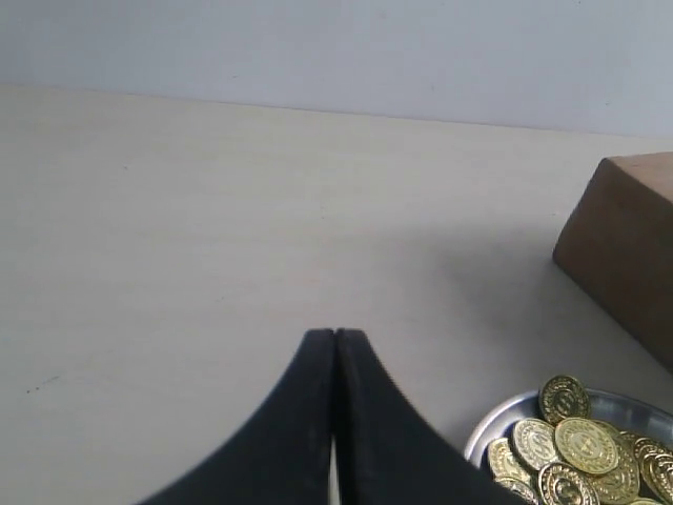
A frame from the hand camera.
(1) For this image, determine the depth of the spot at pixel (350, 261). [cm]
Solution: That's 43 cm.
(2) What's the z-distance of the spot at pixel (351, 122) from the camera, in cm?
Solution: Close to 66 cm.
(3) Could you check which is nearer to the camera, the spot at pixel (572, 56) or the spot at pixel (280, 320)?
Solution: The spot at pixel (280, 320) is nearer the lens.
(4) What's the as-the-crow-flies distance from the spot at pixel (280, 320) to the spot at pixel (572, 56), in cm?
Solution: approx 53 cm
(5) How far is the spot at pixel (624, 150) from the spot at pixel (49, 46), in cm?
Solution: Roughly 72 cm in a straight line.
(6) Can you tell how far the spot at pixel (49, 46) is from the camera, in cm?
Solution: It's roughly 59 cm from the lens.
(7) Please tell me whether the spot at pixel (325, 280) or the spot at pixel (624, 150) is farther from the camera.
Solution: The spot at pixel (624, 150) is deeper.
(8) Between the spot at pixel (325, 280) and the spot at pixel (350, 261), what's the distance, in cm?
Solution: About 3 cm.
